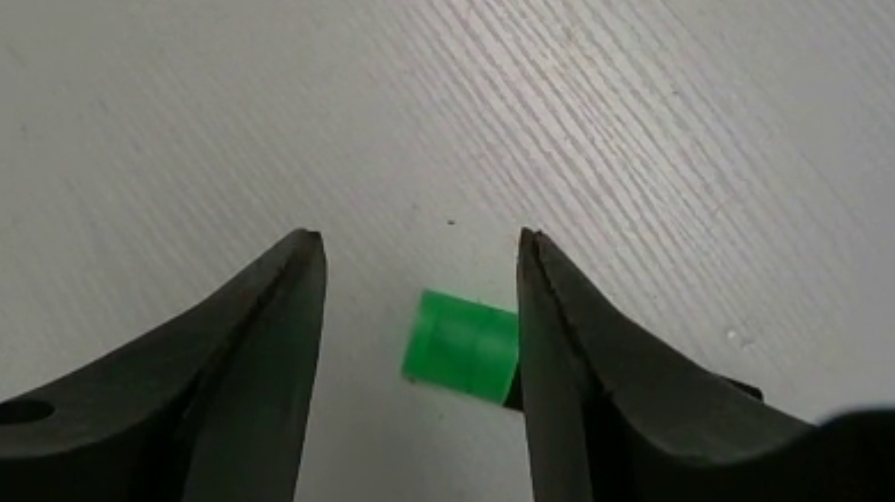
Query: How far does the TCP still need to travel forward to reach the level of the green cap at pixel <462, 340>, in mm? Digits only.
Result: 41
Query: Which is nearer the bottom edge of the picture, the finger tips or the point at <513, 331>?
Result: the point at <513, 331>
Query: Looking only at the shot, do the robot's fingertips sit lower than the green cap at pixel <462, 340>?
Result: no
